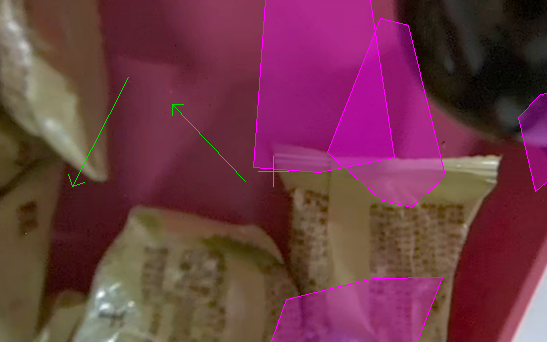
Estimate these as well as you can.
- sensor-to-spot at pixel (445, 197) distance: 97 millimeters
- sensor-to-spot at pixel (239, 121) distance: 121 millimeters
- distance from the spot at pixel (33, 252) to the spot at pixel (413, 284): 70 millimeters
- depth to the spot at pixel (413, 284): 98 millimeters
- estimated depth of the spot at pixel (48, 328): 97 millimeters
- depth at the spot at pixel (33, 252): 94 millimeters
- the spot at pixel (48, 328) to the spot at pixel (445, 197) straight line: 78 millimeters
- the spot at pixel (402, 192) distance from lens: 100 millimeters
